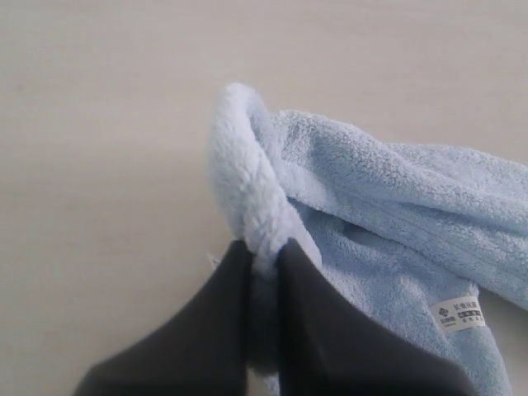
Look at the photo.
Operator: The towel @ x=407, y=226 won't move. To reach it, does the white label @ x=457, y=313 go up or down in the image?
Robot: Up.
Operator: Is the white label too wide relative to a 4 cm gripper opening?
Robot: No.
Operator: Determine whether the towel @ x=407, y=226 must move left or right to become horizontally centred in the image.
Robot: Left.
